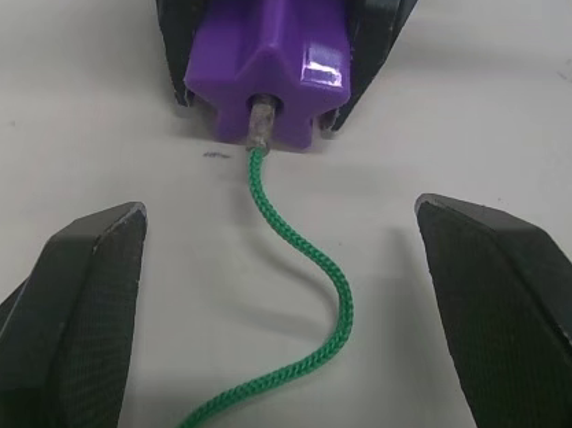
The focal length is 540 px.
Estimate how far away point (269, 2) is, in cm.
10.6
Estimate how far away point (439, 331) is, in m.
0.099
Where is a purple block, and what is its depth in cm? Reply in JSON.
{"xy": [272, 32], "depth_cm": 10.1}
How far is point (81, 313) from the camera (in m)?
0.062
